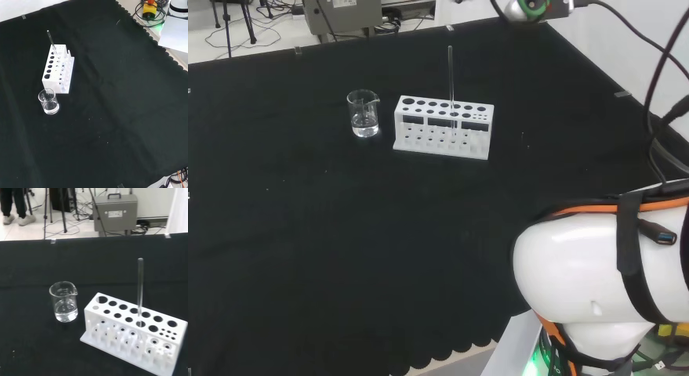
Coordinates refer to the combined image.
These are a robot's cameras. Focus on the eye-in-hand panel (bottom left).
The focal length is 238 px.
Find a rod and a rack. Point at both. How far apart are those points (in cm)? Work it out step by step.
Rod: at (139, 290), depth ≈ 49.5 cm
Rack: at (133, 330), depth ≈ 54.1 cm
Difference across the image ≈ 9.3 cm
Depth difference = 54.1 − 49.5 = 4.6 cm
Distance = √(difference across the image² + depth difference²) = √(9.3² + 4.6²) = 10.4 cm
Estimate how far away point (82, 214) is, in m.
3.207
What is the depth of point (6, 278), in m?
0.852
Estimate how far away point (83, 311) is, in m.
0.704
